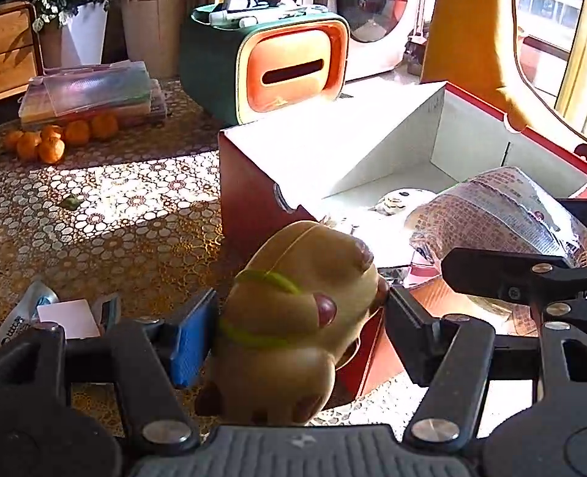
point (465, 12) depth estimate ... 26.7 inches
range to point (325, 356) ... 4.9 inches
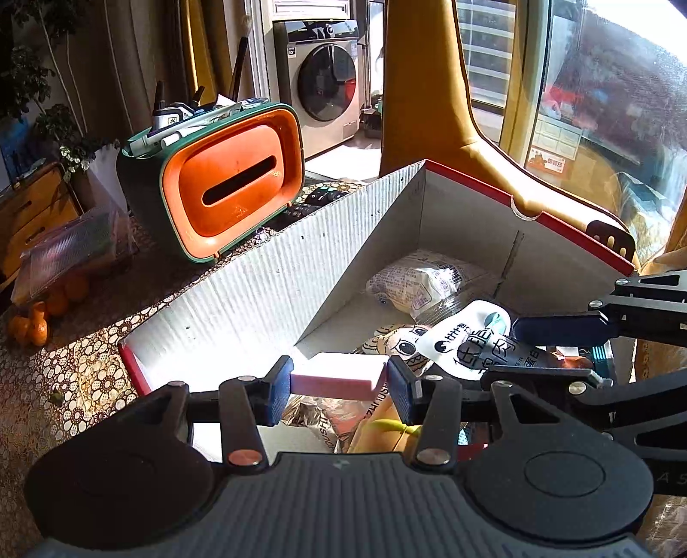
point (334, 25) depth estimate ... 54.6 inches
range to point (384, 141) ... 22.7 inches
